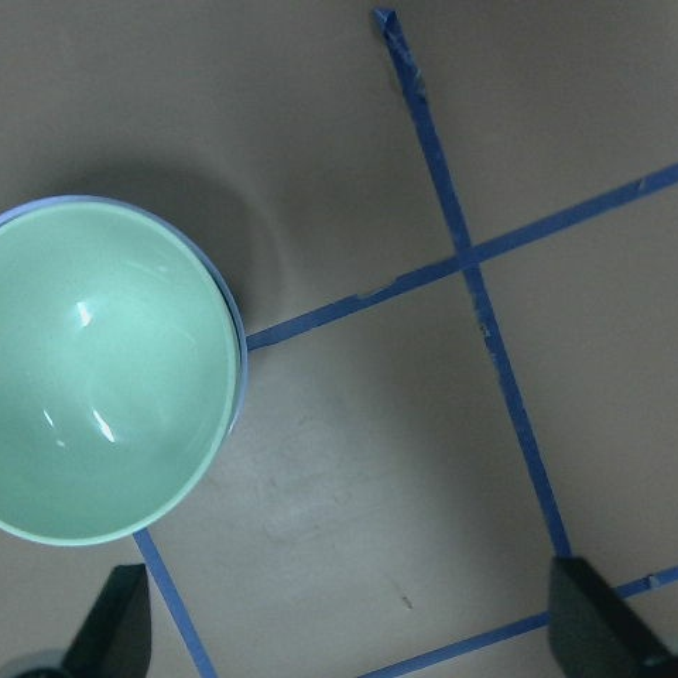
<question>What is the remaining forward travel for the fingers to reach the green bowl at <84, 352>?</question>
<answer>About 212 mm</answer>
<question>Where does the green bowl at <84, 352> sit, left or right, with respect to the gripper?</question>
<answer>Left</answer>
<question>on the wrist cam picture how far up or down is the green bowl at <84, 352> from where the fingers aim</question>
<answer>Up by 28 mm</answer>
